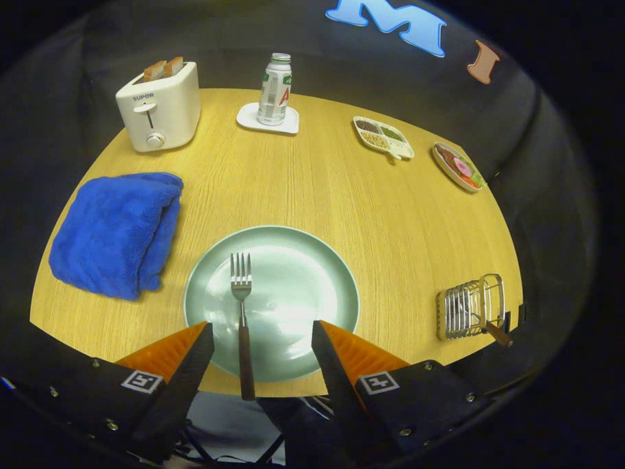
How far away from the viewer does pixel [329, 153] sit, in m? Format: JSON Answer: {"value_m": 0.419}
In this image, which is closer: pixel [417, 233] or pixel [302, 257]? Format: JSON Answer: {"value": "pixel [302, 257]"}
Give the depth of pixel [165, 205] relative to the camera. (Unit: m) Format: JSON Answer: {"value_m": 0.206}
